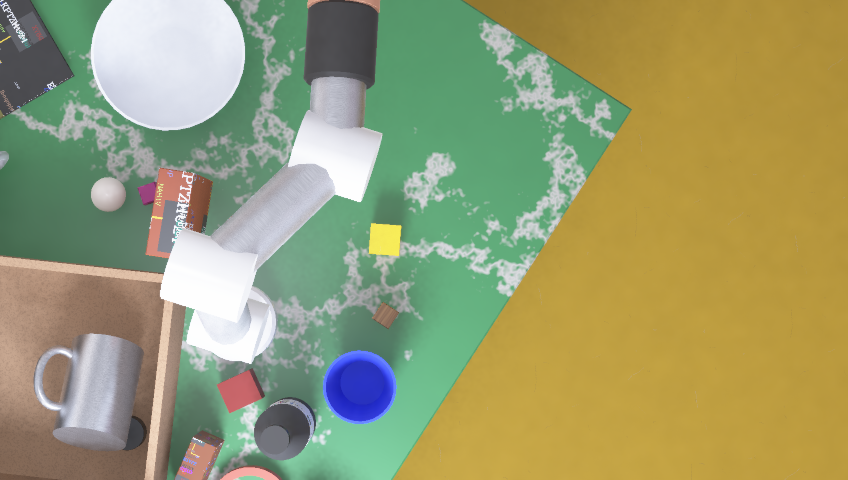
Q1. The bottle at column 285, row 428 is how far from the camera? I need it in metres.
A1. 1.98 meters

Q2. What's the range from the camera to the ball at column 108, row 194? I need it in metres.
A2. 2.17 meters

Q3. Which object has the greater depth, the spot at column 725, row 120 or the mug at column 94, row 391?
A3. The spot at column 725, row 120

Q4. Which is farther away in this picture, the spot at column 750, row 309 or the spot at column 93, row 118?
A4. The spot at column 750, row 309

Q5. Next, the distance between the block at column 385, row 239 and the ball at column 108, row 194. I need it in metres.
A5. 0.32 meters

Q6. How far away from the viewer does the block at column 385, row 239 sit? I need it in metres.
A6. 2.17 meters

Q7. How far does the spot at column 10, row 314 lie from the point of view of this shot? I need it in metres.
A7. 2.20 meters

Q8. So which is further, the spot at column 142, row 22 or the spot at column 462, row 416?
A8. The spot at column 462, row 416

